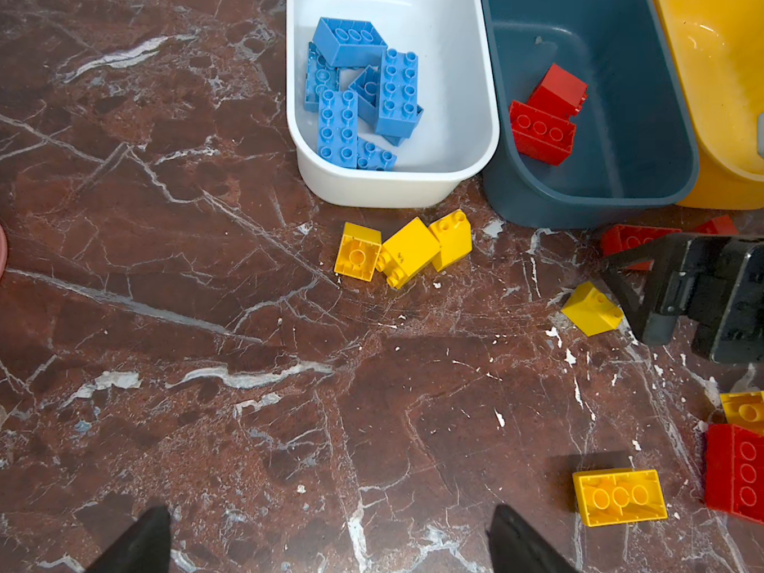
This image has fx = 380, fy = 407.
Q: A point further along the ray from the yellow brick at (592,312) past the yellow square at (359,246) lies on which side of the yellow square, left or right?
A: left
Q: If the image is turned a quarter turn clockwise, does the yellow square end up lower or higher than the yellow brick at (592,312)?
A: higher
